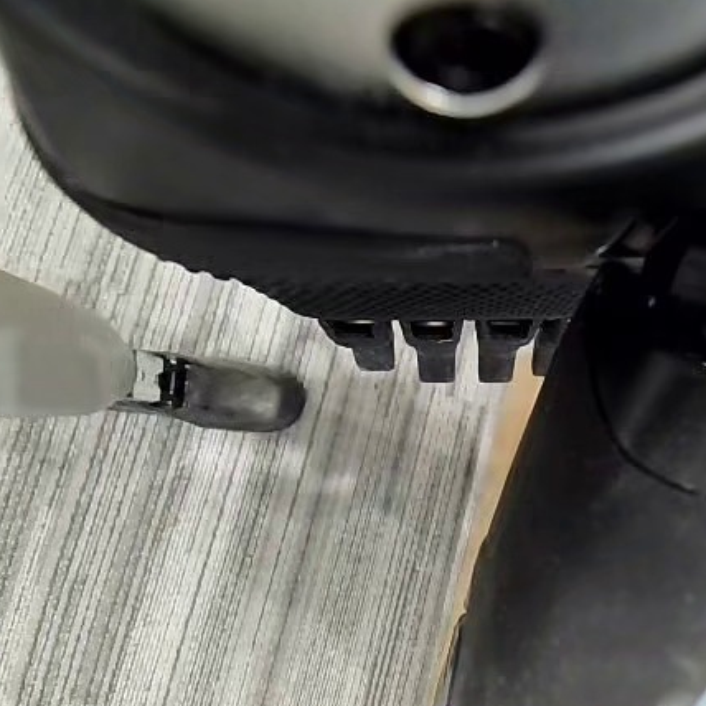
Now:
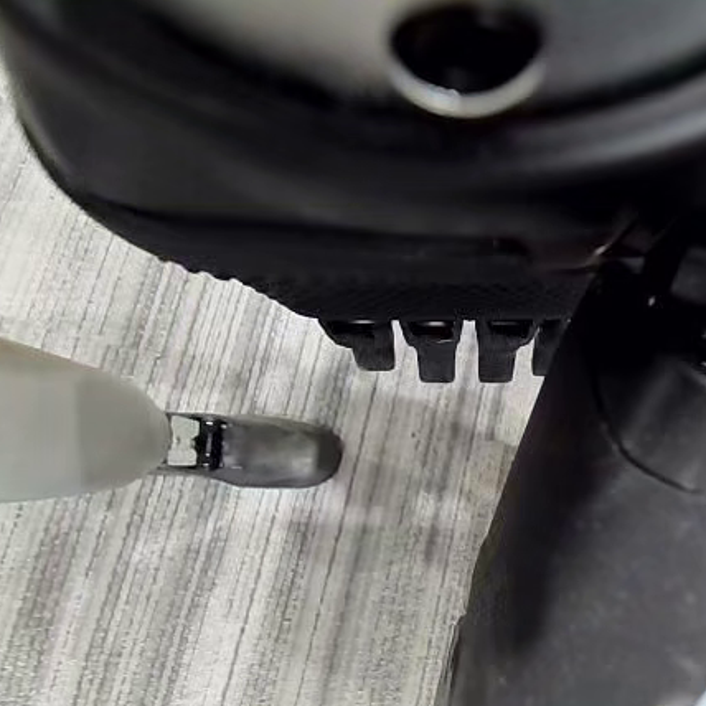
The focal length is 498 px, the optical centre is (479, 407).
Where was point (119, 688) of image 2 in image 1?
[84, 614]
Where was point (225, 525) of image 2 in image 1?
[188, 464]
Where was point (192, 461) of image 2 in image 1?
[155, 397]
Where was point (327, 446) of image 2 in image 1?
[290, 392]
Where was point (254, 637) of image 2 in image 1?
[217, 571]
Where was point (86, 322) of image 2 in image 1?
[47, 254]
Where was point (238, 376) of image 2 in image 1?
[202, 318]
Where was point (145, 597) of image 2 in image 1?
[109, 529]
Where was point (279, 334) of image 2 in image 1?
hidden
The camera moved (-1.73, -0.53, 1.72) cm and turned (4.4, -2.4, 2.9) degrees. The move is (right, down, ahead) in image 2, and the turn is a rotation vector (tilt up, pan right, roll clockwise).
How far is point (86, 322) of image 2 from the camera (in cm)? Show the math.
Match in image 1: (47, 254)
Lens distortion: small
With the camera's turn undone = (47, 254) rotated by (-4.4, 2.4, -2.9) degrees = (84, 320)
Shift in x = 84 − 86 = -2 px, too small to triangulate
Estimated depth ≈ 46.8 cm
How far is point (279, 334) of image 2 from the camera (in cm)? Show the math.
Match in image 1: hidden, so can't triangulate
Estimated depth ≈ 50.7 cm
